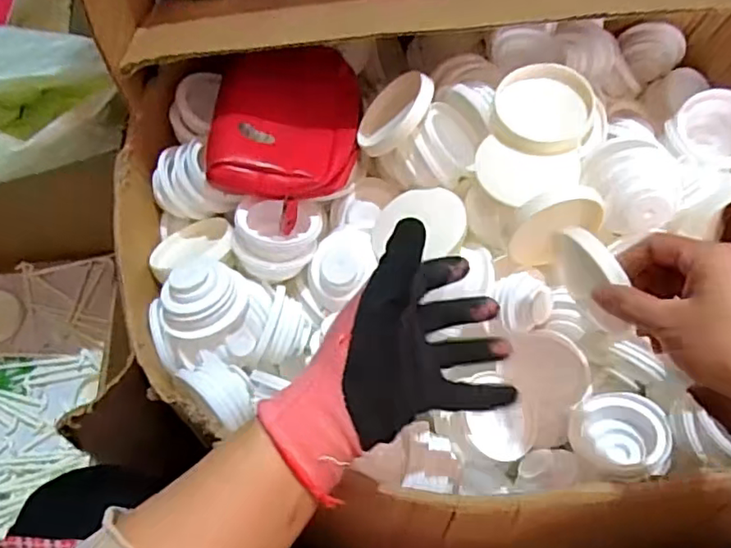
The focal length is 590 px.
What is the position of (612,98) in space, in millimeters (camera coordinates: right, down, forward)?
(259, -186, 636)

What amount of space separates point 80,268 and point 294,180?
0.516 meters

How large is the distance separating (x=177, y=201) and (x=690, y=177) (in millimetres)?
433

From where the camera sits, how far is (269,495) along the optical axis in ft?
0.987

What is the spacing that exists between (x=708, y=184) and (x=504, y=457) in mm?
266

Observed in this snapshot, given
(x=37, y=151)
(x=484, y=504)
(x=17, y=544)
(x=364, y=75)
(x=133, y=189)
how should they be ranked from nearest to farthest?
(x=17, y=544)
(x=484, y=504)
(x=133, y=189)
(x=37, y=151)
(x=364, y=75)

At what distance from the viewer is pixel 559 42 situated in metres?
0.579

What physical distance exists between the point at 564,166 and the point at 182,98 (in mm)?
361

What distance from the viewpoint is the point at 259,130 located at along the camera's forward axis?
1.693ft

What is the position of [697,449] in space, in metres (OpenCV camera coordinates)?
(0.250, 0.132, 0.459)

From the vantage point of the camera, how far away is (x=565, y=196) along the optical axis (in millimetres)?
454

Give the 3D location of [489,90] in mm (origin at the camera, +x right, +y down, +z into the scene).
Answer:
(105, -156, 507)

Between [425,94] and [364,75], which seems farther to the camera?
[364,75]

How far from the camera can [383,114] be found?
538mm

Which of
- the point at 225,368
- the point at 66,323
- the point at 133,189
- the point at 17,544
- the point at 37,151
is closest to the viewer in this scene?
the point at 17,544

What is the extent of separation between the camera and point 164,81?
0.567 metres

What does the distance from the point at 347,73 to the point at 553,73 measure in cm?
19.8

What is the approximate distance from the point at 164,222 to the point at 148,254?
57mm

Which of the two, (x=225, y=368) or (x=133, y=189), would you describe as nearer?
(x=225, y=368)

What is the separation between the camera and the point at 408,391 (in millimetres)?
351

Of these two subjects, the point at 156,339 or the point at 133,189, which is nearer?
the point at 156,339

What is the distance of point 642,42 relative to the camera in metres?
0.660

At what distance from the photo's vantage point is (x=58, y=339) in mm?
837
